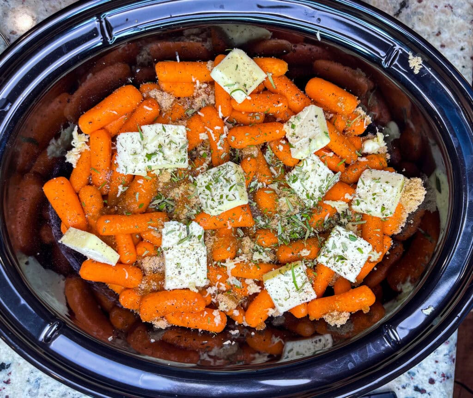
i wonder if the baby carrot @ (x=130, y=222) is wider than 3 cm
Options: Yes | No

No

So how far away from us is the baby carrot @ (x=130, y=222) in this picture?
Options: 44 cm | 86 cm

44 cm

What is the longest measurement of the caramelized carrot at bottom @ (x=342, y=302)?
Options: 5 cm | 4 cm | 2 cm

5 cm

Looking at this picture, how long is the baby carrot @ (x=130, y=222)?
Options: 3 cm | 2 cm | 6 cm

6 cm

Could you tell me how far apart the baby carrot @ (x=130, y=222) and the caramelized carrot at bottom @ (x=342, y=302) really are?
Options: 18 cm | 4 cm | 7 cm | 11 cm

18 cm

